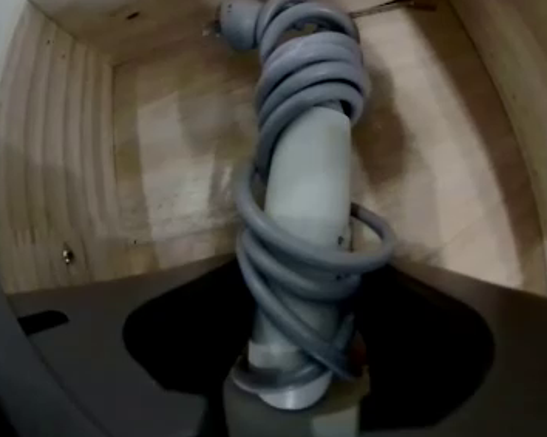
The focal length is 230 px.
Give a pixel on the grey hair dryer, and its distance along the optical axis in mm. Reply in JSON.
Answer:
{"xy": [306, 169], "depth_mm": 85}

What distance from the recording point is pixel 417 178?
0.105 metres

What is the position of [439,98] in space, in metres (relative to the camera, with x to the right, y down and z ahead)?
(0.093, -0.062, 0.096)

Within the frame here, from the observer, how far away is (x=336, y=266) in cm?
7.9

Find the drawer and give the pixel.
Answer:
(56,156)

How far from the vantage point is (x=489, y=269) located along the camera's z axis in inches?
4.14

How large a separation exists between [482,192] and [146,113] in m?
0.202

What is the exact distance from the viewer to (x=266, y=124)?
0.290 ft

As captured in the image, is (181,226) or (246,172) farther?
(181,226)

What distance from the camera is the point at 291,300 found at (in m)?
0.090

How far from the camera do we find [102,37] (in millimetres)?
95

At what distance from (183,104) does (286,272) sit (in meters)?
0.104

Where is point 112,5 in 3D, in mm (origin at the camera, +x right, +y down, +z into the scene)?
(-90, -98, 75)

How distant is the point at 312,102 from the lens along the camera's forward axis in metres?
0.080

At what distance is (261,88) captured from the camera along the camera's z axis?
0.277 feet

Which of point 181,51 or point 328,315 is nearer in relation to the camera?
point 328,315

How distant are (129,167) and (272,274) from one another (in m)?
0.106

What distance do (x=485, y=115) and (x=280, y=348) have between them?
16.0 cm

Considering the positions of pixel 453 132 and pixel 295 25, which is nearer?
pixel 295 25
